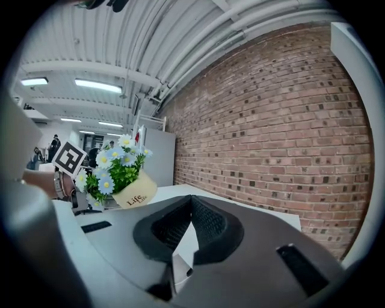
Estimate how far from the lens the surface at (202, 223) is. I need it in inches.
3.2 inches
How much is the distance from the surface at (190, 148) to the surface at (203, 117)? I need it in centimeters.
44.6 centimeters
